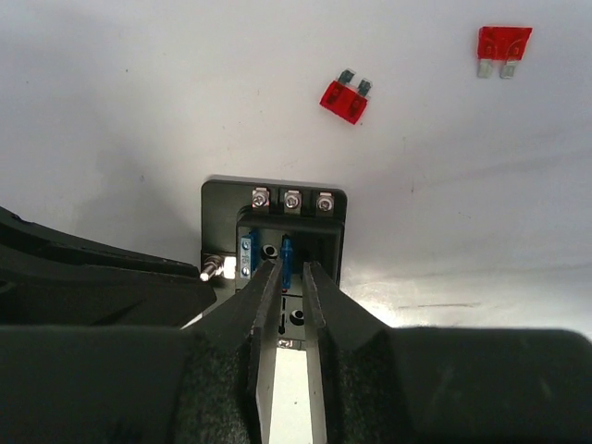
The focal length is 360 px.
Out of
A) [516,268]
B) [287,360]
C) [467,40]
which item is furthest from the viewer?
[287,360]

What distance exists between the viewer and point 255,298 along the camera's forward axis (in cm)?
9.9

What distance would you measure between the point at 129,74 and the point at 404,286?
0.169 metres

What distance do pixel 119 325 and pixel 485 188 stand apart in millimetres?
165

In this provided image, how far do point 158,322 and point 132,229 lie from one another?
6.3cm

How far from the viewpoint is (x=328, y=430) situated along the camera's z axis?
0.245 feet

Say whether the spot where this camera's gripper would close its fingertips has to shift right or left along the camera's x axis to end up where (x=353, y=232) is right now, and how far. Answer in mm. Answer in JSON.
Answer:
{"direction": "right", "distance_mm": 32}

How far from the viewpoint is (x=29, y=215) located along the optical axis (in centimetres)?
19.8

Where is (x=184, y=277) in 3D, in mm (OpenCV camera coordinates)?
(-54, 25, 170)

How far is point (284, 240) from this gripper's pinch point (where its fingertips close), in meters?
0.017

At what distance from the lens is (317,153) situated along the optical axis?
170 millimetres

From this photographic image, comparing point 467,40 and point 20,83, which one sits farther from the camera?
point 20,83

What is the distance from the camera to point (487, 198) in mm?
165

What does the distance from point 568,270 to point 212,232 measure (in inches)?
6.73

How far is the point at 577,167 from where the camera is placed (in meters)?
0.157

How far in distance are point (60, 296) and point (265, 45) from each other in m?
0.129

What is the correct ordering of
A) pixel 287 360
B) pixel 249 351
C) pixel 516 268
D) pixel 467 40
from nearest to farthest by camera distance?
pixel 249 351 < pixel 467 40 < pixel 516 268 < pixel 287 360

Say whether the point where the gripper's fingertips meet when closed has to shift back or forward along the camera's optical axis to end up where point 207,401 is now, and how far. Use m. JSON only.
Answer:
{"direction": "back", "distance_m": 0.102}

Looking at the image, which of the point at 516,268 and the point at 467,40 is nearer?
the point at 467,40

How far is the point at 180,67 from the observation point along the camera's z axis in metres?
0.168

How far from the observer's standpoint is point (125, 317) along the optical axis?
0.139 meters

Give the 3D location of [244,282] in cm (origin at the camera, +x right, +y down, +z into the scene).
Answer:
(-2.6, 2.8, 17.3)

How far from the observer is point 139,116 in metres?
0.176

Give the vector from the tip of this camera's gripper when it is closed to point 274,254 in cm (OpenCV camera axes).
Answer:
(-0.6, -0.4, 1.9)

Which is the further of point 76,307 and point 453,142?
point 453,142

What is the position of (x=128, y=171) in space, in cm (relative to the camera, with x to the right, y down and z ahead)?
(-8.7, -2.7, 18.4)

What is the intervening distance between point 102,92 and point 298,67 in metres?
0.097
